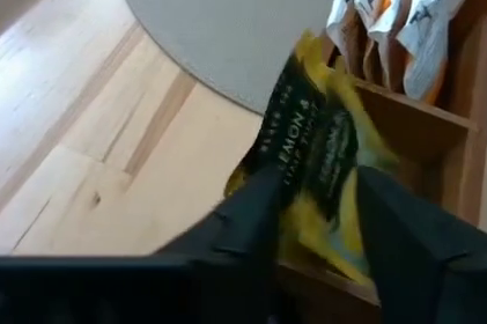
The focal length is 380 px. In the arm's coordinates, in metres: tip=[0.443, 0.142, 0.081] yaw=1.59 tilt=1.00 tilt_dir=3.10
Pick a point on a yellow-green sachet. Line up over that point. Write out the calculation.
Yellow-green sachet: pixel (310, 144)
Spot straight below the gripper: (321, 199)
Error right in the picture ≈ -0.004 m
Error up in the picture ≈ 0.015 m
Picture right, in the arm's axes = (cos(yaw), sin(yaw)) = (cos(1.59), sin(1.59)) = (-0.019, 1.000)
Picture up, in the arm's axes = (-sin(yaw), cos(yaw)) = (-1.000, -0.019)
Move = error right × picture right + error up × picture up = -0.004 × (-0.019, 1.000) + 0.015 × (-1.000, -0.019) = (-0.015, -0.004) m
New position = tip + move = (0.443, 0.142) + (-0.015, -0.004) = (0.428, 0.138) m
Distance to move = √((-0.015)² + (-0.004)²) = 0.016 m
Already lined up (within 0.02 m)? 0.016 < 0.02, so yes
